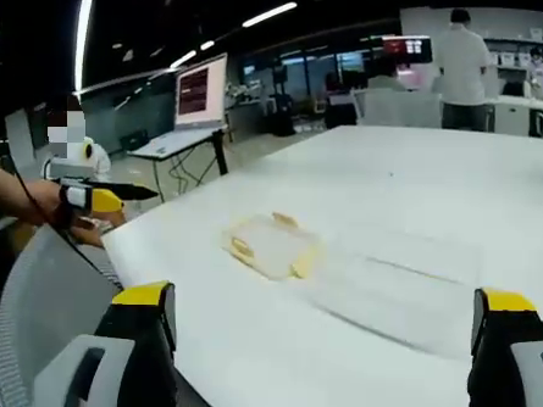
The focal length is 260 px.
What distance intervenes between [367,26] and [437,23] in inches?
60.07

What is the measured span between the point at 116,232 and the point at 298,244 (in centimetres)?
49.1

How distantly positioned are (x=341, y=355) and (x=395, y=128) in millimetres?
1104

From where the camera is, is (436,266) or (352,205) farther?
(352,205)

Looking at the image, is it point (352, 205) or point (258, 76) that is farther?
point (258, 76)

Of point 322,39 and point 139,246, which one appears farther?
point 322,39

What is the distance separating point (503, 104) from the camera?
1.699 metres

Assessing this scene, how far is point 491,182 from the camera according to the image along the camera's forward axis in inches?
16.89

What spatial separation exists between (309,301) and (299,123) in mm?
5029

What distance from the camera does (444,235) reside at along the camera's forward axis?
333mm

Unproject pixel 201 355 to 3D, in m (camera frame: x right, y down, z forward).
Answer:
(-0.086, 0.172, 0.252)

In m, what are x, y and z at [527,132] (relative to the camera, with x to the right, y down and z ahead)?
(2.600, -0.676, 1.597)

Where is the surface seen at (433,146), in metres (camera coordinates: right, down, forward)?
(0.538, -0.184, 0.727)

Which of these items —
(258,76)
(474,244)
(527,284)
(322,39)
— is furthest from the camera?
(258,76)

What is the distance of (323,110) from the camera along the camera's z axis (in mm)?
4864

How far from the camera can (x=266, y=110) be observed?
523.3 cm

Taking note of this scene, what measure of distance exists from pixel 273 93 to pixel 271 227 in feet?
17.299

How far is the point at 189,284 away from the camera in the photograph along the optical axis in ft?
1.219

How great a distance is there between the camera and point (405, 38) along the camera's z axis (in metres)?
2.397

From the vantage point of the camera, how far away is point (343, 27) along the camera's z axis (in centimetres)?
433.9

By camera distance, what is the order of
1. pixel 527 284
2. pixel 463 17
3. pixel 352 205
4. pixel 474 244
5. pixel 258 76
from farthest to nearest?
pixel 258 76 > pixel 463 17 > pixel 352 205 > pixel 474 244 > pixel 527 284

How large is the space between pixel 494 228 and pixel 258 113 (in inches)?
210.27

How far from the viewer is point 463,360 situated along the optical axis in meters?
0.162
